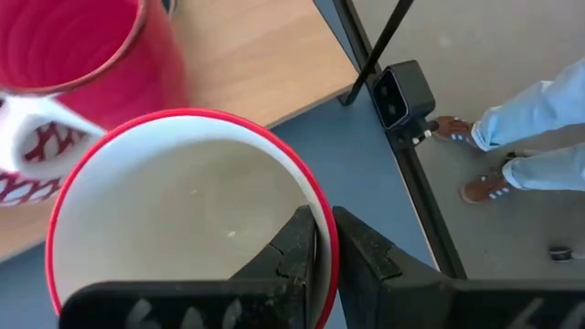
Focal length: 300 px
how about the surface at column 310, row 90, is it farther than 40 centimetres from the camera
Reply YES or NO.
NO.
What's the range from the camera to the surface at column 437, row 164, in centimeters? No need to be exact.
106
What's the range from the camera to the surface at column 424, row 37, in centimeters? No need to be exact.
115
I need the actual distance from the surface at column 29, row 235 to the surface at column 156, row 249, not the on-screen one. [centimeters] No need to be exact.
16
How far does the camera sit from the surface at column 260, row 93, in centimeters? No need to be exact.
24
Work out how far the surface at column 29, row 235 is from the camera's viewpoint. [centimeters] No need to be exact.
21
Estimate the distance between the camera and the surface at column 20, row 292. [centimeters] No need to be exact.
24
